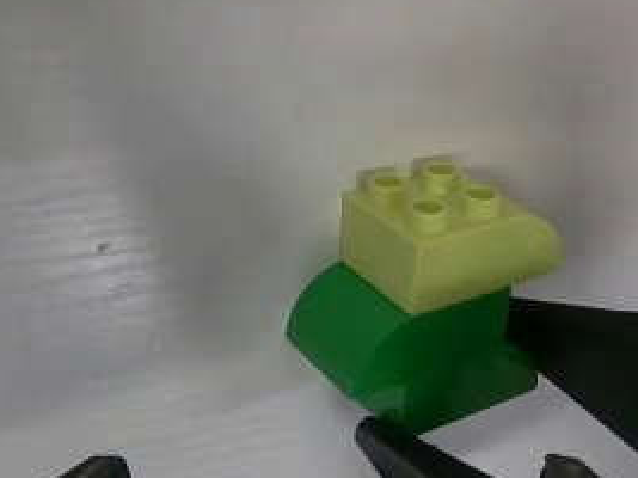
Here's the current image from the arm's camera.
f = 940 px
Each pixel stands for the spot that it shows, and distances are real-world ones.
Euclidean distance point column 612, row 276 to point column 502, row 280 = 9 cm
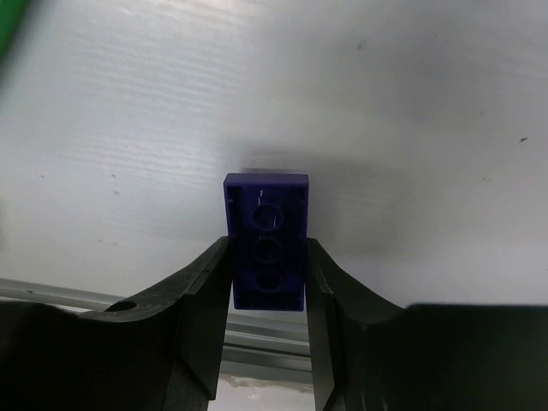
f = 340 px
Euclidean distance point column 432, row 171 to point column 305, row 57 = 7 cm
